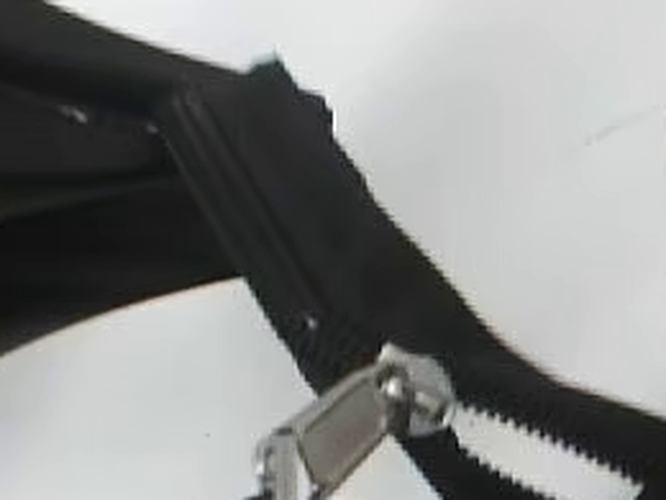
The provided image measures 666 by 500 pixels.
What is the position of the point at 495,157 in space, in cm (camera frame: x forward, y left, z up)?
(39.8, -5.1, 2.9)

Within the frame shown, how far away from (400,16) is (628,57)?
80 millimetres

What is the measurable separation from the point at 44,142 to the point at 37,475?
25.2 cm

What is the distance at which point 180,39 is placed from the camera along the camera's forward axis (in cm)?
46.4

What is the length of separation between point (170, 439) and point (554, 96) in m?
0.163

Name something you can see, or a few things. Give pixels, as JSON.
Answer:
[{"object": "zipper", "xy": [498, 432]}]

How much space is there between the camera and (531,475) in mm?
352

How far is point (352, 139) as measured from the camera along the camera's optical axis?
16.52 inches

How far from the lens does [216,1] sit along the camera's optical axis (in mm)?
465

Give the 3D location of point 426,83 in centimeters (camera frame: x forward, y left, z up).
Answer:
(41.8, -3.0, 5.4)

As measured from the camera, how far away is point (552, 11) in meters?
0.412

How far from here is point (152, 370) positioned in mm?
412

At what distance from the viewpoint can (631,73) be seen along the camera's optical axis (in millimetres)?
393

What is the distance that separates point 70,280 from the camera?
7.94 inches

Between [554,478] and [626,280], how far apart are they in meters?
0.062
